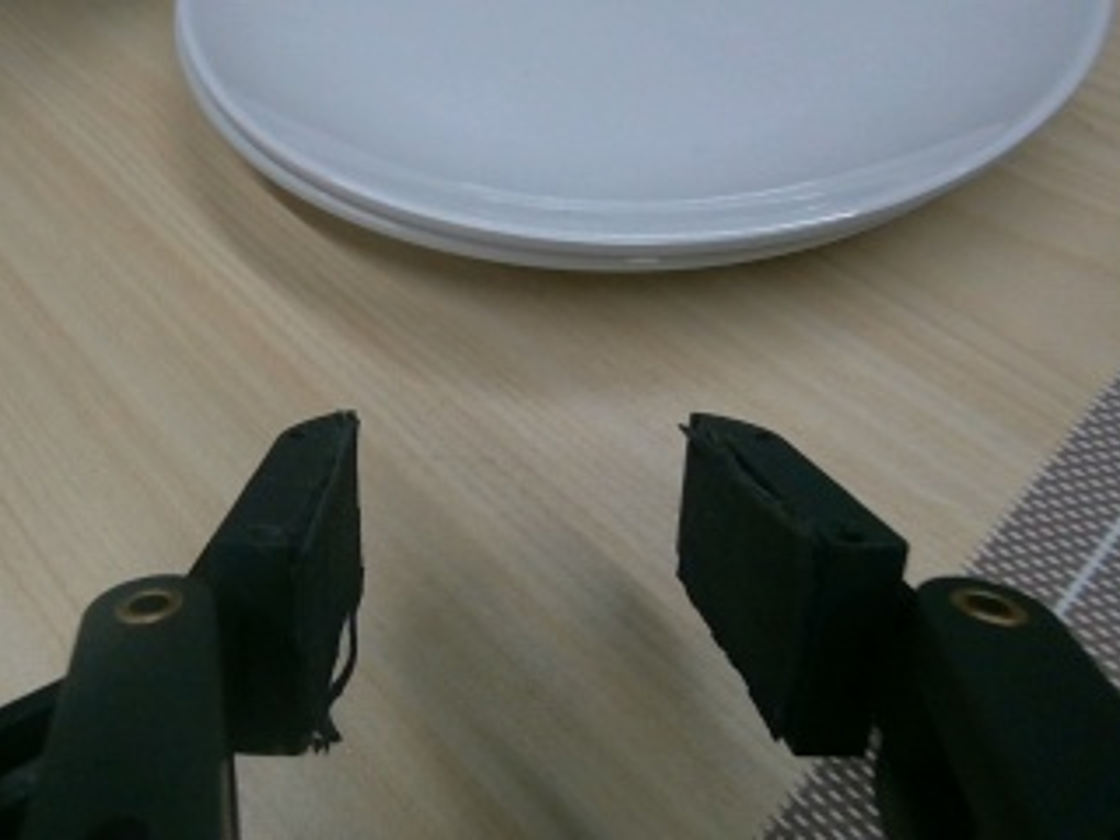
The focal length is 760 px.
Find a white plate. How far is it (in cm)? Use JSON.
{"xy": [537, 131], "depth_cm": 16.8}
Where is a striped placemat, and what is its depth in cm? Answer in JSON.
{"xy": [1093, 547], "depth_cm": 11.6}
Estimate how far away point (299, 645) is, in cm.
6.8
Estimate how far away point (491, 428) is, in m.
0.135
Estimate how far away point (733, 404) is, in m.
0.134
